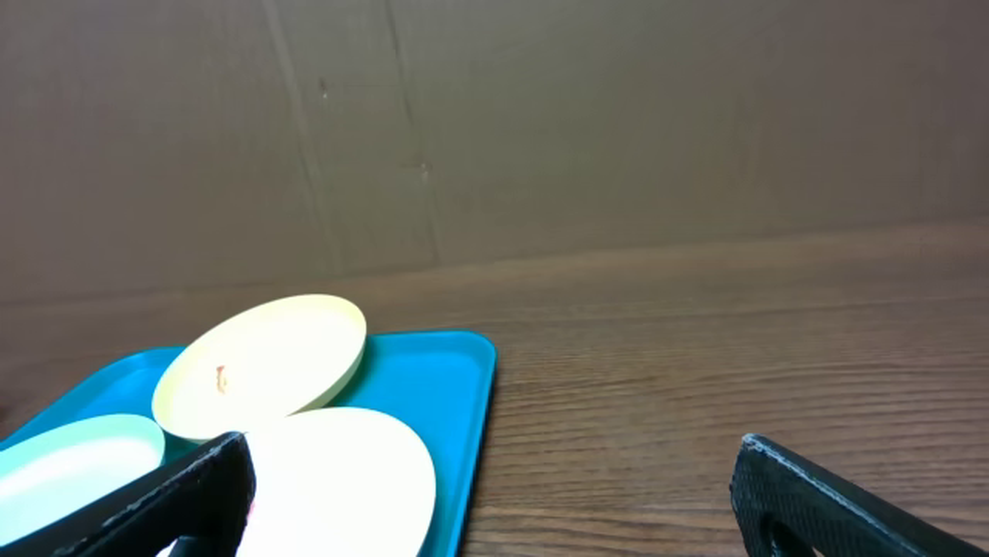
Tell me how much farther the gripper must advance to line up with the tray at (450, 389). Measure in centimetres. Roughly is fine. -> about 26 cm
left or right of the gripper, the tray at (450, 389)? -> left
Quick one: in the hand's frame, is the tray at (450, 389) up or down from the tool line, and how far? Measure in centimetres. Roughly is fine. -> 18 cm down
